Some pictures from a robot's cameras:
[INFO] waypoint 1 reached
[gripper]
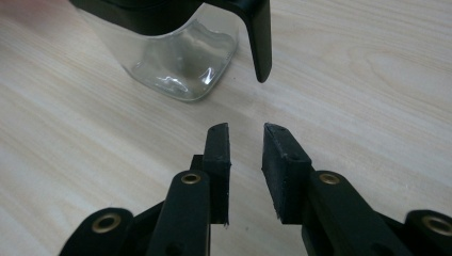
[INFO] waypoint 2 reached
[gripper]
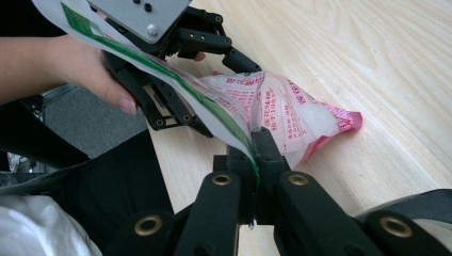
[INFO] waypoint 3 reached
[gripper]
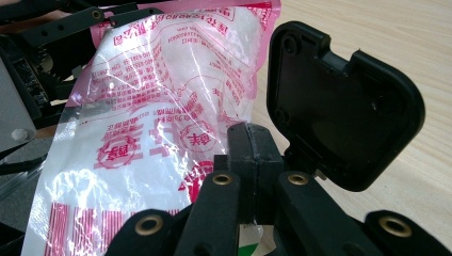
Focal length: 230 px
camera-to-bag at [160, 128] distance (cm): 12.8
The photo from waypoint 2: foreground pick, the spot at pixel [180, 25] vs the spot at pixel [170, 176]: spot at pixel [180, 25]
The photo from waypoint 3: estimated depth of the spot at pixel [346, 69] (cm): 8.8
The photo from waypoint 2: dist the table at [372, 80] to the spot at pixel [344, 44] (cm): 5.0
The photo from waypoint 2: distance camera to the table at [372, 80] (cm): 22.0
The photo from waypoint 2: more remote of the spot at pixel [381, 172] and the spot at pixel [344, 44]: spot at pixel [344, 44]
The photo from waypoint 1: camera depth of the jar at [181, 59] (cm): 18.3
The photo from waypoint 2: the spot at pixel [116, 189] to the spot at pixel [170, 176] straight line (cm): 13.4
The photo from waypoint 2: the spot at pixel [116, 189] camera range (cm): 32.4
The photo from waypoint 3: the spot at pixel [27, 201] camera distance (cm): 107.7
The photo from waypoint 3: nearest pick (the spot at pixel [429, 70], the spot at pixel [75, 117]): spot at pixel [75, 117]
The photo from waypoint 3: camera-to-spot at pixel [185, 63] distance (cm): 15.0
